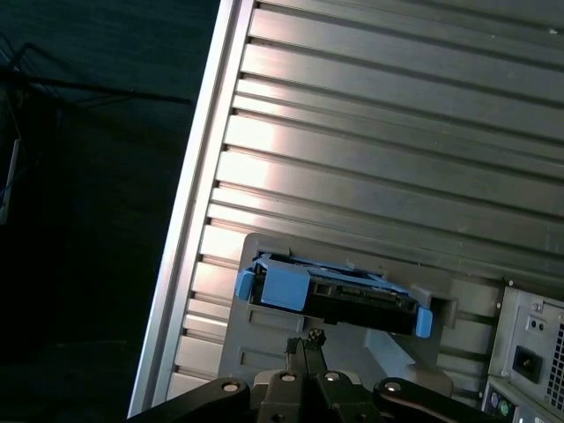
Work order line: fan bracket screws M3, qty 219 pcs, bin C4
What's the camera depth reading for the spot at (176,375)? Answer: Around 14.2 inches
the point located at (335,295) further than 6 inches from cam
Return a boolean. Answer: True
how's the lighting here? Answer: Uneven, dark on the left with glare on the metal
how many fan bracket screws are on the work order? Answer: 219 pcs
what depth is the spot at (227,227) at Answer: Around 14.4 inches
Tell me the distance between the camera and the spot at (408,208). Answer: Around 14.2 inches
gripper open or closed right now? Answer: It looks closed, with the fingers together.
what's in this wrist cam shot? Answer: A black and blue plastic part sits on a grey holder on a ribbed metal table, with the gripper at the bottom edge and part of a metal computer-like case at the right.
